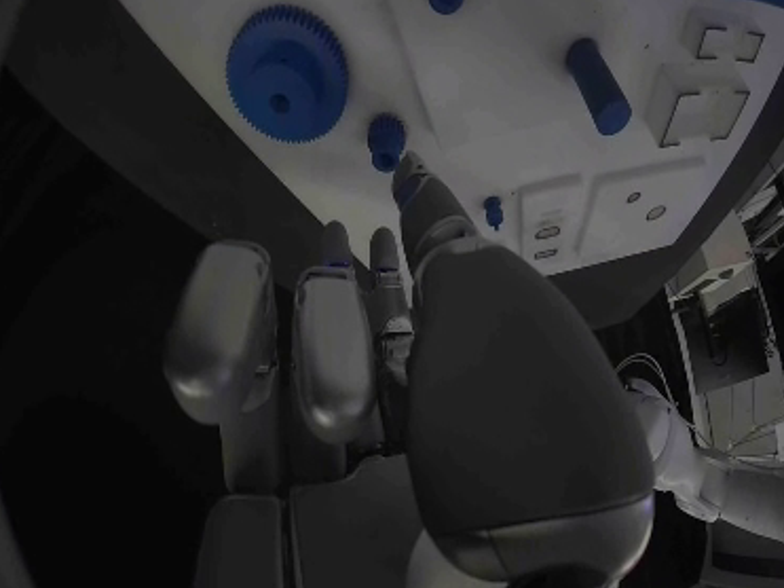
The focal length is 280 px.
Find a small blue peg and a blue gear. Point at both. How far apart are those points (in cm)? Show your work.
Small blue peg: at (385, 138), depth: about 14.6 cm
Blue gear: at (284, 70), depth: about 10.1 cm
Difference across the image: about 4.1 cm
Depth difference = 14.6 - 10.1 = 4.5 cm
Total distance = sqrt(difference across the image^2 + depth difference^2) = sqrt(4.1^2 + 4.5^2) = 6.1 cm
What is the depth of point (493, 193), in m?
0.22
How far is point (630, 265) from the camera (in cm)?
35.7
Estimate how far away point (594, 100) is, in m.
0.10
